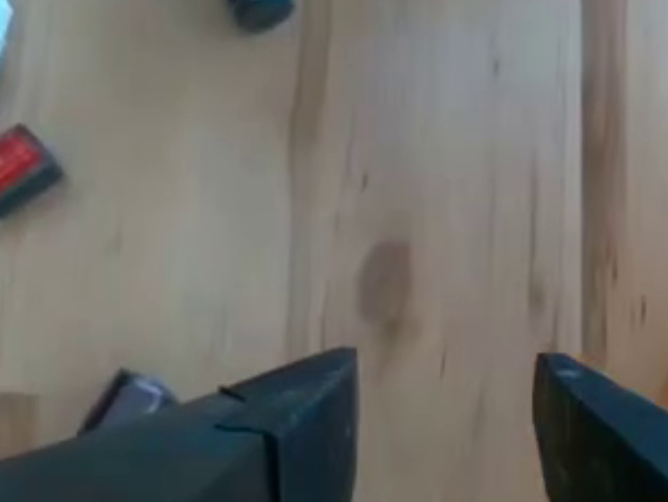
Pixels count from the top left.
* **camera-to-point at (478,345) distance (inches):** 9
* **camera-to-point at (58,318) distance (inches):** 8
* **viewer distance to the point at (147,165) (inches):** 9
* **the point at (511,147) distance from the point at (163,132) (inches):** 4
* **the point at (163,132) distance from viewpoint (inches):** 9
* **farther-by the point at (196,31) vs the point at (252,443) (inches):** 6
